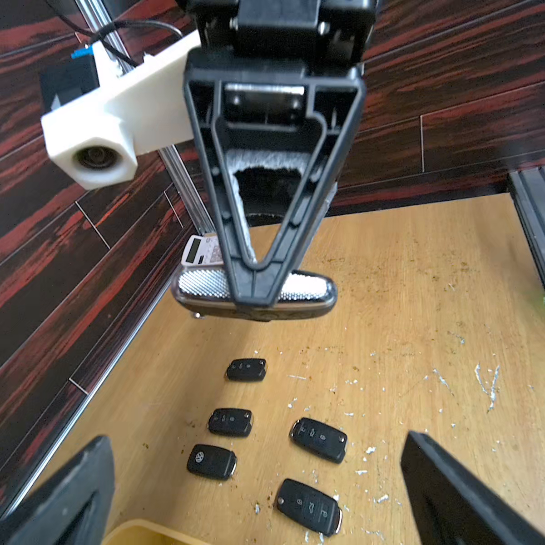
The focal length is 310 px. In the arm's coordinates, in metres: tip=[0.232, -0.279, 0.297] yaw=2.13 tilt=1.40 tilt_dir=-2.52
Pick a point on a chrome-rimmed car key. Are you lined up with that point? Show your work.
Chrome-rimmed car key: pixel (307, 287)
Going straight down, the gripper lands: below the picture
Error right in the picture ≈ 0.029 m
Error up in the picture ≈ 0.040 m
Picture right, in the arm's axes = (cos(yaw), sin(yaw)) = (cos(2.13), sin(2.13)) = (-0.531, 0.848)
Picture up, in the arm's axes = (-sin(yaw), cos(yaw)) = (-0.848, -0.531)
Move = error right · picture right + error up · picture up = 0.029 · (-0.531, 0.848) + 0.040 · (-0.848, -0.531) = (-0.049, 0.003) m
New position = tip + move = (0.232, -0.279) + (-0.049, 0.003) = (0.183, -0.276) m
Length of the move = √((-0.049)² + 0.003²) = 0.049 m
Lined up (within 0.02 m)? 0.049 ≥ 0.02, so no
